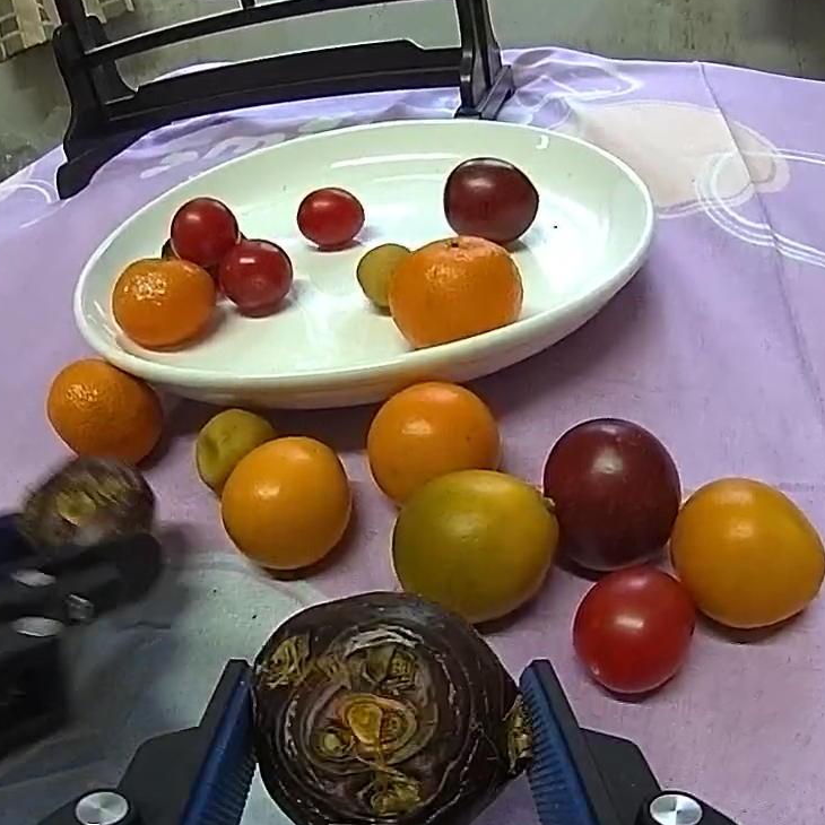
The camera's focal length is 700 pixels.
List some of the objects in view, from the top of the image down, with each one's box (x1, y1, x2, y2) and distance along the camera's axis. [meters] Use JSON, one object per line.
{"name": "white oval plate", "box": [75, 120, 654, 408], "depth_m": 0.260}
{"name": "red cherry tomato", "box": [297, 188, 364, 249], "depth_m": 0.302}
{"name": "red cherry tomato", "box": [170, 198, 240, 269], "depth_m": 0.269}
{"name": "red cherry tomato", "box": [218, 240, 293, 316], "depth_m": 0.268}
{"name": "small green fruit", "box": [357, 243, 410, 311], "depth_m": 0.255}
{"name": "small green fruit", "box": [194, 409, 277, 494], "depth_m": 0.207}
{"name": "red cherry tomato", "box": [573, 565, 695, 695], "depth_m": 0.147}

